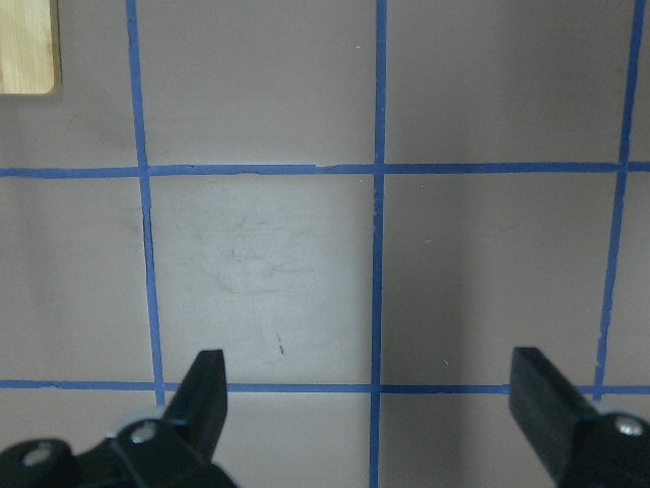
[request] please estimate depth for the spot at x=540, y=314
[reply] 49.5 centimeters.
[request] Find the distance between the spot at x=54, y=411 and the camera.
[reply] 53.3 centimeters.
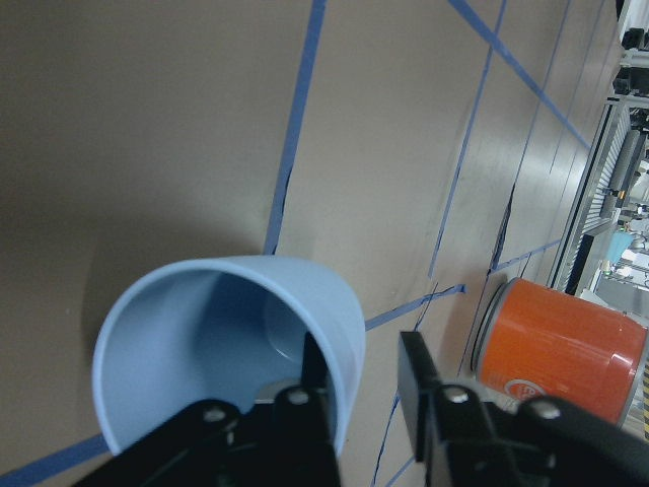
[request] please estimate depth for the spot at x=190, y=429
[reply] 10.0 centimeters.
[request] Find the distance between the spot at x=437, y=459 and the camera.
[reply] 9.6 centimeters.
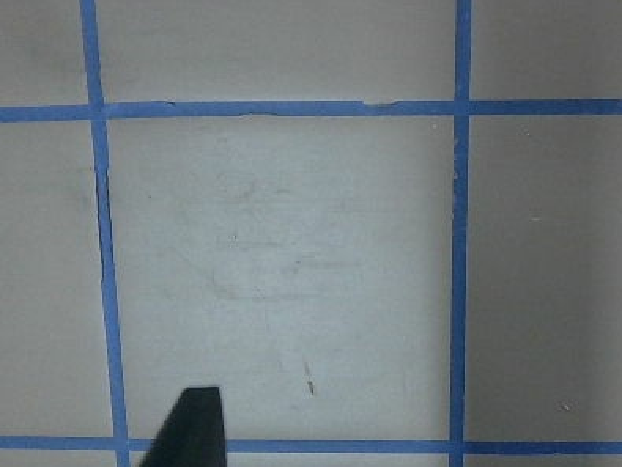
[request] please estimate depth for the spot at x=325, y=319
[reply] 50.4 centimeters.
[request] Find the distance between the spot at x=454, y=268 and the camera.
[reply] 48.5 centimeters.
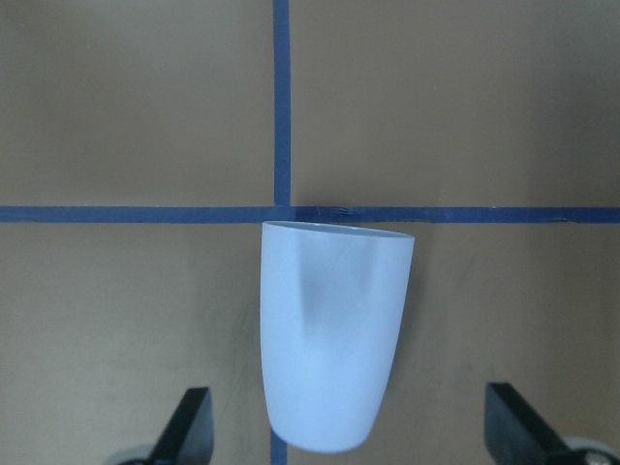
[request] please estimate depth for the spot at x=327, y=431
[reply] 21.3 centimeters.
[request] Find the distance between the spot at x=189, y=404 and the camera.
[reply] 13.3 centimeters.
